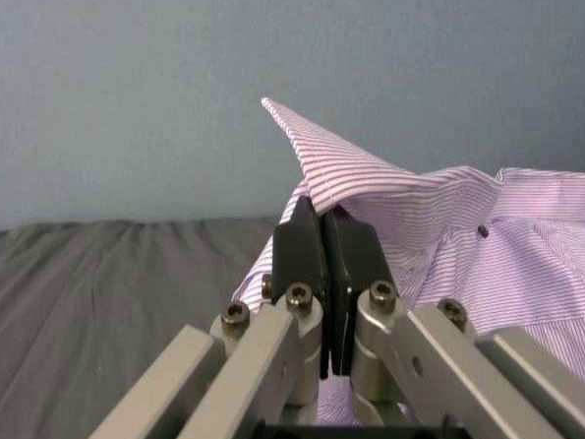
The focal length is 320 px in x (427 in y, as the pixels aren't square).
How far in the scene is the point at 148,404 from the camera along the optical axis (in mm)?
63

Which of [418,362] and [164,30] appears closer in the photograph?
[418,362]

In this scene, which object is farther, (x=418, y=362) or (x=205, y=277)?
(x=205, y=277)

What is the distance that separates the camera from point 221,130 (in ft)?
1.613

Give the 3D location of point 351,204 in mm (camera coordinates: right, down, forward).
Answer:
(26, -5, 140)

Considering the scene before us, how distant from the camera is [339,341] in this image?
4.06 inches

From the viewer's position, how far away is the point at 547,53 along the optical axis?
389 mm

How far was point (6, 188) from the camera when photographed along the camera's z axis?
1.924 ft

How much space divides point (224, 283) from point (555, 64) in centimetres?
47.3

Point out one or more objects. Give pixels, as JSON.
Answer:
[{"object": "striped shirt", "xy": [436, 232]}]

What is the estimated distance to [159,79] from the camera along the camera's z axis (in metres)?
0.455

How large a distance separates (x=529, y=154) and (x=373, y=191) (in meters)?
0.453

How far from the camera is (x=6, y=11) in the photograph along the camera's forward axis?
1.367 feet

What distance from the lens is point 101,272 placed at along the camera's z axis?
1.652 feet

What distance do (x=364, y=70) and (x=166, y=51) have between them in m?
0.270

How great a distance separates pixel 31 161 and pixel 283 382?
2.180 ft

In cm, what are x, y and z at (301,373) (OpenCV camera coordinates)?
(0.2, 3.3, 9.2)

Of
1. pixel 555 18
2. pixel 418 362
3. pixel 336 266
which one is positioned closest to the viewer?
pixel 418 362
